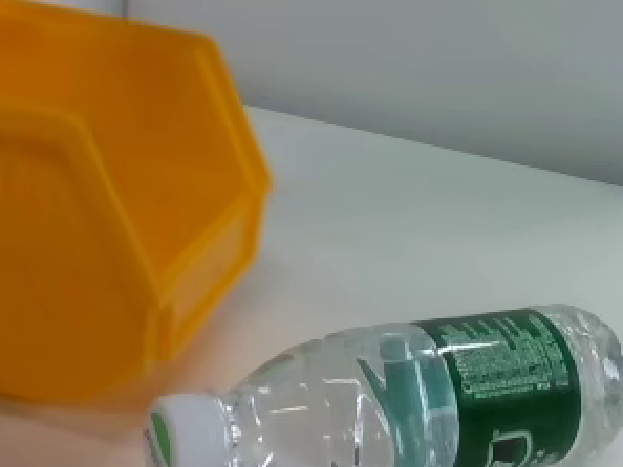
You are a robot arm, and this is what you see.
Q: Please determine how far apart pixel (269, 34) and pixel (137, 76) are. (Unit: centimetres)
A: 34.4 cm
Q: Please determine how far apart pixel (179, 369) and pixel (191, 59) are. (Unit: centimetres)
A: 13.2 cm
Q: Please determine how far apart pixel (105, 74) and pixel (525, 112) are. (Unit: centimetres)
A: 37.7 cm
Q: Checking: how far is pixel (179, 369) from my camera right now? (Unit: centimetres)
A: 53.0 cm
